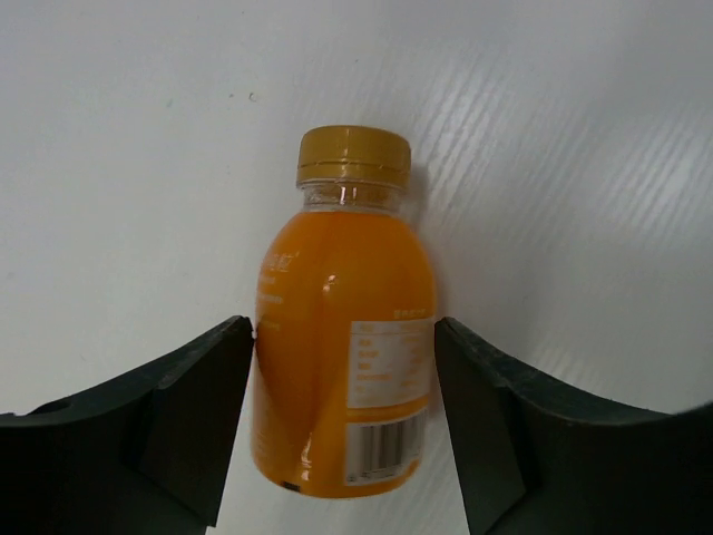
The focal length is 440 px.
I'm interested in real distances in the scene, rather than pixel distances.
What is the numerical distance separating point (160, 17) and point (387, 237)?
6.49 inches

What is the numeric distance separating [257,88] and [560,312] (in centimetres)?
15.7

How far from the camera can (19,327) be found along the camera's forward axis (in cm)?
24.1

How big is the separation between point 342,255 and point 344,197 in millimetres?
21

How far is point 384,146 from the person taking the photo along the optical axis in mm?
137

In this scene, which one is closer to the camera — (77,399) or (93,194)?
(77,399)

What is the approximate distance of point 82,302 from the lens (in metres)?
0.23

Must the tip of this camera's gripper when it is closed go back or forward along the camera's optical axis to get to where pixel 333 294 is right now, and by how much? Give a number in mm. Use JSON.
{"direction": "back", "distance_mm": 27}

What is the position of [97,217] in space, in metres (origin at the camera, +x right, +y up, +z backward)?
(-0.134, 0.029, -0.221)

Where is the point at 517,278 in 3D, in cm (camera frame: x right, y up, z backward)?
(6.1, -0.2, -16.7)

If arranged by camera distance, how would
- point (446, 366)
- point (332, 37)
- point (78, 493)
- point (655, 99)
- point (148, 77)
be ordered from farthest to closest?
point (148, 77) > point (332, 37) > point (655, 99) > point (446, 366) > point (78, 493)

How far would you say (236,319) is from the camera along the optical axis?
137 millimetres

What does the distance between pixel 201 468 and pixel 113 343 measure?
0.15m

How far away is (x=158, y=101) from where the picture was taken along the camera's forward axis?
206mm

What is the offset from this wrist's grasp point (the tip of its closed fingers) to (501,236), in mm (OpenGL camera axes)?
(61, 30, -18)

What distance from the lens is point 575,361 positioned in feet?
0.54

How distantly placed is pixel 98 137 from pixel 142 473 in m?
0.20

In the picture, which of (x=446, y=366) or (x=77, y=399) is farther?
(x=446, y=366)

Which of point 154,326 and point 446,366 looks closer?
point 446,366

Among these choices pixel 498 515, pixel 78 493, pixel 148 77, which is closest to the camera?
pixel 78 493

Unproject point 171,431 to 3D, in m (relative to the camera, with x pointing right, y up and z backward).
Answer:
(-0.038, -0.032, -0.087)

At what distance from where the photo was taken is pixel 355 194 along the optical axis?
0.14m

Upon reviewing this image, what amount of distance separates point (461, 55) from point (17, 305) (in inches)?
10.33

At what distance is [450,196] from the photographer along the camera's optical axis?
17.1cm

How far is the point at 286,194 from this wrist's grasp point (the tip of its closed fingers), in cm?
7.1

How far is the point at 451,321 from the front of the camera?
134 mm

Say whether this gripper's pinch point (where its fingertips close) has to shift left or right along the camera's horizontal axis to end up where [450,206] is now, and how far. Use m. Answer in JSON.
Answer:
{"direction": "right", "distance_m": 0.042}
